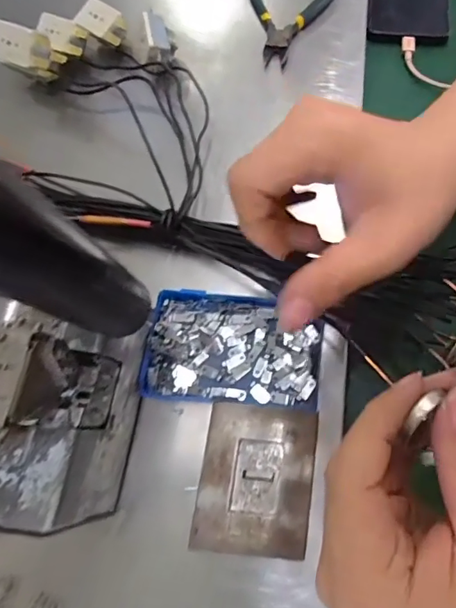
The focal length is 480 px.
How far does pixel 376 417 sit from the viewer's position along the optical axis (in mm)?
161

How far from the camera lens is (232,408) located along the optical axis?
0.301 meters

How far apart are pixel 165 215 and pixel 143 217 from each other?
15 mm

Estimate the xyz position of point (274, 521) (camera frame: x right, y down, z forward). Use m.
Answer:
(0.031, 0.120, 0.281)

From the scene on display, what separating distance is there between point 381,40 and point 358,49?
42 millimetres

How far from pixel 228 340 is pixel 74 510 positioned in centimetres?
12.5

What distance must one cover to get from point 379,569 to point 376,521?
1.4 cm

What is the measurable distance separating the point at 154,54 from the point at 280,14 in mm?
430

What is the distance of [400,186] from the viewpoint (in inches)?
7.67

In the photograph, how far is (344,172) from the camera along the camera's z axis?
18.8 centimetres

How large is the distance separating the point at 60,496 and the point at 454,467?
186 mm

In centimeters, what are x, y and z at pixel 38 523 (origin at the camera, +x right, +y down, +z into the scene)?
(-8.0, 9.8, 25.6)

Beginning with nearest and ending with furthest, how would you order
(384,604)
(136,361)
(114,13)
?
(384,604) < (136,361) < (114,13)

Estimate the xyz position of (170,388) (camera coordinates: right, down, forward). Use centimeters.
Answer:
(-3.0, 5.3, 33.2)

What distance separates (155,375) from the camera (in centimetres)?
33.5

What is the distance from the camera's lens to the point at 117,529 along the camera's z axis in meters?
0.323

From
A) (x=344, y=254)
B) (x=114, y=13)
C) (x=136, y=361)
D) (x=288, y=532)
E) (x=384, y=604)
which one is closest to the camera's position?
(x=384, y=604)

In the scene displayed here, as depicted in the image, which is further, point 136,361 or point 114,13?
point 114,13

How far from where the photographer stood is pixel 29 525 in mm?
256

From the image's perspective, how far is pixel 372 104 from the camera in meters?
0.395

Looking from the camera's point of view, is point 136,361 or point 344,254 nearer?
point 344,254

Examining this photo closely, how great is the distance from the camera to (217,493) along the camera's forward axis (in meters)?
0.291

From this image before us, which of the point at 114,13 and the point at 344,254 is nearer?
the point at 344,254
